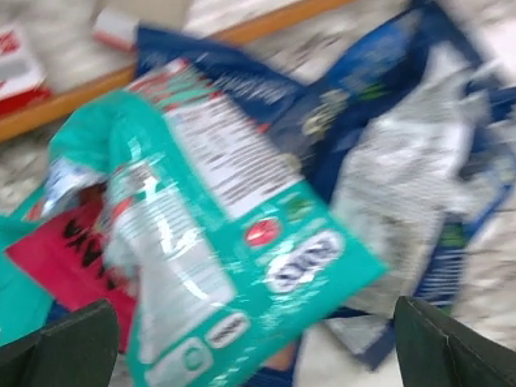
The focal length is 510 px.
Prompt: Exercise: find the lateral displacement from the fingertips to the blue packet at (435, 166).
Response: Compared with the fingertips, the blue packet at (435, 166) sits off to the side by 8.7 centimetres to the right.

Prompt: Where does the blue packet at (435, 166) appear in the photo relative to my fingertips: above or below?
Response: In the photo, the blue packet at (435, 166) is above the fingertips.

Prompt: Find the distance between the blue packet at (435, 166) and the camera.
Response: The blue packet at (435, 166) appears at a camera distance of 25.8 centimetres.

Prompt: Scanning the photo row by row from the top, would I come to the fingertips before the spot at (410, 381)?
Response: Yes.

